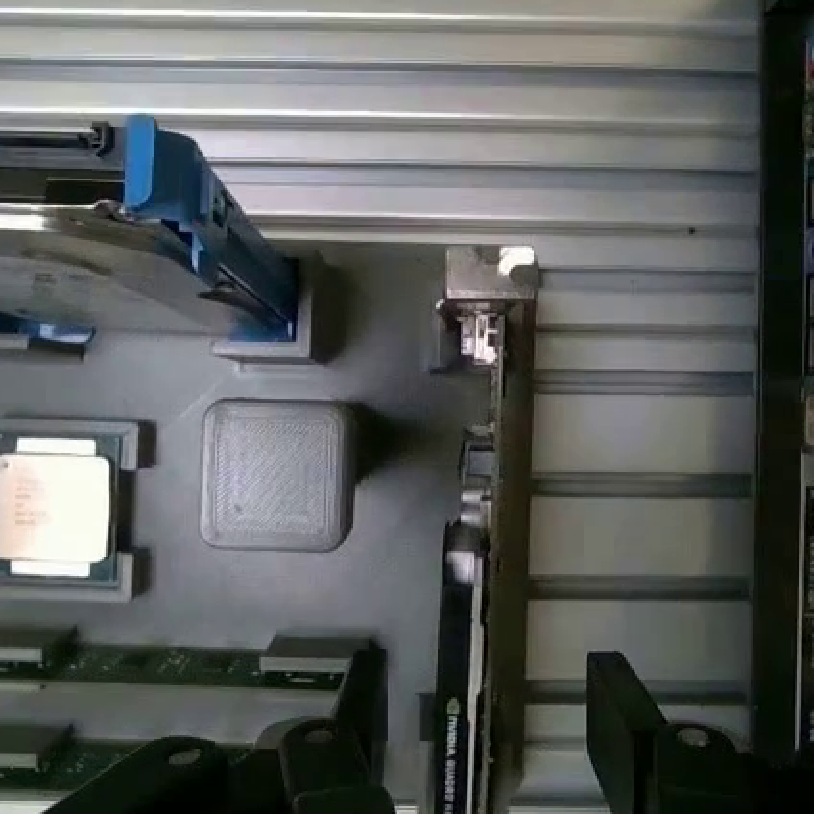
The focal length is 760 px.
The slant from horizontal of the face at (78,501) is 2°.
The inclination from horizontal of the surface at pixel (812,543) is 6°.
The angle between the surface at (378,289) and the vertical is 89°.
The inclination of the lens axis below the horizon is 88°.
